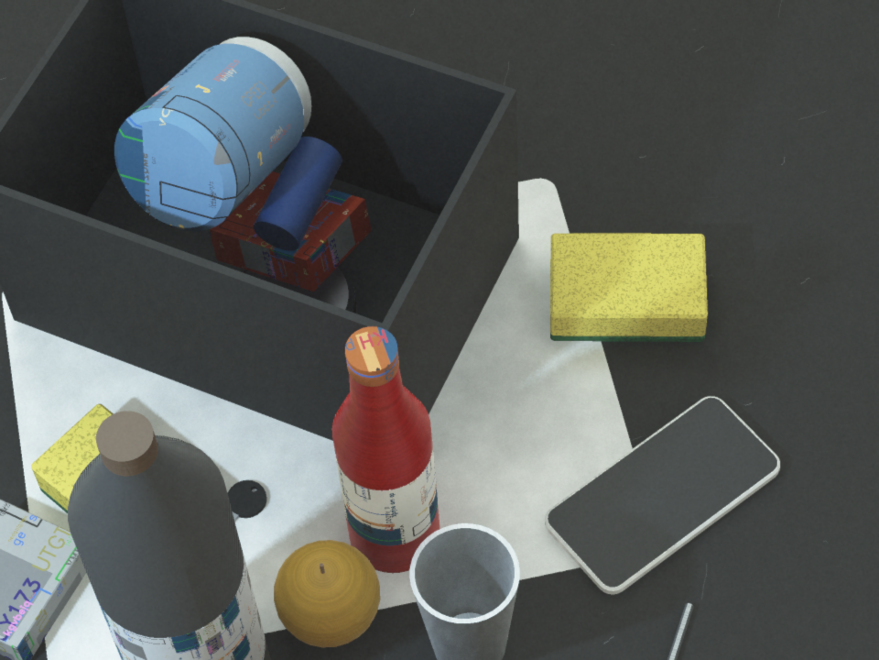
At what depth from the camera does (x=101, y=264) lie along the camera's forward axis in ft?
4.726

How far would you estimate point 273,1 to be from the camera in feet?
5.625

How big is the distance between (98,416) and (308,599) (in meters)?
0.208

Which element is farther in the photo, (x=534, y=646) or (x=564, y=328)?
(x=564, y=328)

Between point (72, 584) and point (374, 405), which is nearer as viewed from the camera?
point (374, 405)

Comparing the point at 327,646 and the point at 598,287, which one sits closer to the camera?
the point at 327,646

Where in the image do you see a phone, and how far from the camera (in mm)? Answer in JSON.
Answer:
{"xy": [661, 494], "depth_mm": 1469}

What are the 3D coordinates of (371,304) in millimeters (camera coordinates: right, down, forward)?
(-48, -18, 1562)

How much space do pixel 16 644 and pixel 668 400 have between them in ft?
1.510

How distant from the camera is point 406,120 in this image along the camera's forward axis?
151.8 centimetres

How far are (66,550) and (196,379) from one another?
15.4cm

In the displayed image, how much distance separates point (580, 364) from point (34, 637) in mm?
408

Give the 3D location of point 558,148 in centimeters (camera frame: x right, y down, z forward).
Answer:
(8.7, -13.2, 163.0)

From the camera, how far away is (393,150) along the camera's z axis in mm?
1557

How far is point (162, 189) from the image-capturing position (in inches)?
56.59

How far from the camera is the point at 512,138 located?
1.478 m

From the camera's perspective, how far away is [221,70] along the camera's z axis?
1450 millimetres

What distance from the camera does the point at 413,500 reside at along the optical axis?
138.1 centimetres

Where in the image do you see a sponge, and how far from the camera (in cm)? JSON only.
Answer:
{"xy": [628, 287], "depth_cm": 152.5}
